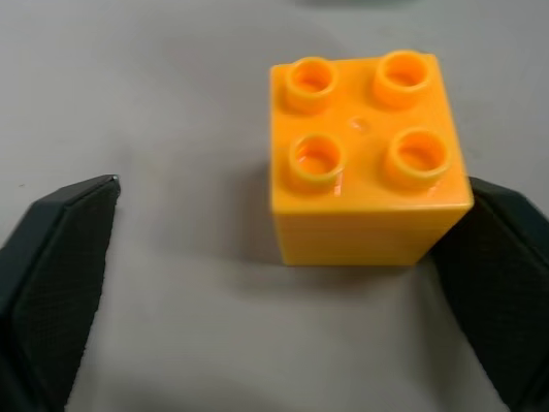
Depth reading at the yellow-orange cube in centimeters? -> about 7.1 centimeters
Let me know whether the yellow-orange cube exceeds 1 centimeter in width. -> yes
